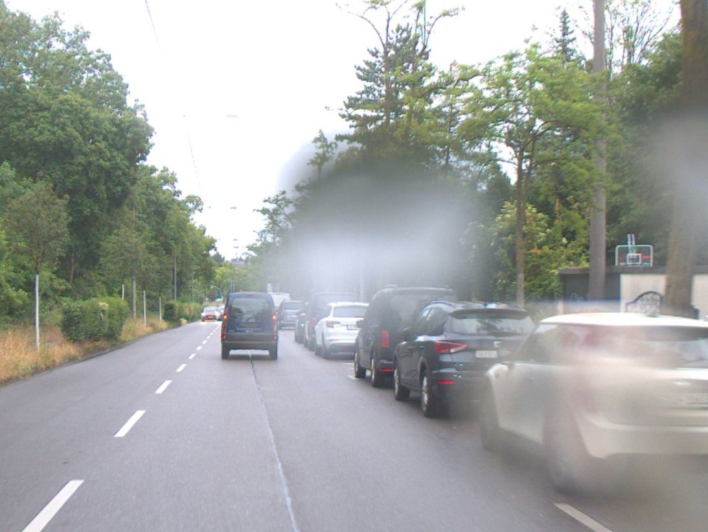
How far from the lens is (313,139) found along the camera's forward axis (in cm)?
7408

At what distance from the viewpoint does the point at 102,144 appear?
6533 centimetres

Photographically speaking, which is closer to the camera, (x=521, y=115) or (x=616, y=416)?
(x=616, y=416)

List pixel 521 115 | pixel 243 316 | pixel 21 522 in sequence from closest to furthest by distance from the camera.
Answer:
pixel 21 522 < pixel 521 115 < pixel 243 316

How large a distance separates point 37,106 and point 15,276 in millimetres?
19667

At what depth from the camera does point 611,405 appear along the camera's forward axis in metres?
8.49

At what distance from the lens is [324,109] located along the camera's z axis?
1632 inches

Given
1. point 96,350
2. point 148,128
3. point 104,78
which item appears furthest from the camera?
point 104,78

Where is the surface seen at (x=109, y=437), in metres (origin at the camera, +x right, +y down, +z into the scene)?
(-2.77, 1.85, 11.65)

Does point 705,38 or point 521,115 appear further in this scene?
point 521,115

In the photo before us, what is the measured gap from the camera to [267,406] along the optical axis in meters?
15.4

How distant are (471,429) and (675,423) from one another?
4747 millimetres

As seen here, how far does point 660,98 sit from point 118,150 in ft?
127

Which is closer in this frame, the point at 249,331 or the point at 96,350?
the point at 249,331

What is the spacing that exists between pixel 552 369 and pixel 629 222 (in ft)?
95.8

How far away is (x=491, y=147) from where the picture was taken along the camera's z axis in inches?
887

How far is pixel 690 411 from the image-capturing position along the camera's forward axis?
793 centimetres

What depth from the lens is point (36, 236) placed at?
89.6 feet

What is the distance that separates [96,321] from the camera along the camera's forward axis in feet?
112

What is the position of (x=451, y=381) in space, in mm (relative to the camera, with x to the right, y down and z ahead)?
(1287, 1455, 13998)

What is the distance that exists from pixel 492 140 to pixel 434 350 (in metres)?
5.96

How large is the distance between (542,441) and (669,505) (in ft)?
4.76

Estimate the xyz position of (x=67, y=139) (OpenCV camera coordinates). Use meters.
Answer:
(-17.17, -7.26, 61.77)
